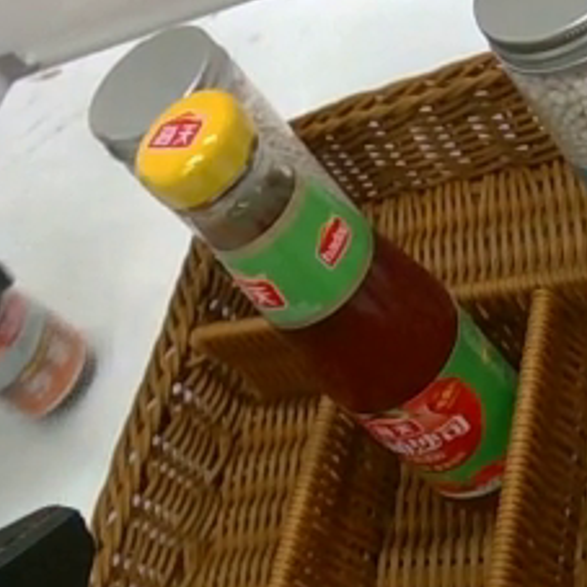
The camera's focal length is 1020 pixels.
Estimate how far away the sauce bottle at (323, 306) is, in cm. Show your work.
Real span ~ 4.2 cm
Endpoints: (290, 343), (385, 240)
Span in the image = sqrt((385 - 290)**2 + (343 - 240)**2) = 140 px
Depth = focal length * real span / span in the image = 1020 * 4.2 / 140 = 30.6 cm
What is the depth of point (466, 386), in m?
0.334
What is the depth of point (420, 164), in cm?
48.9
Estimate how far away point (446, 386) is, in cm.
32.8
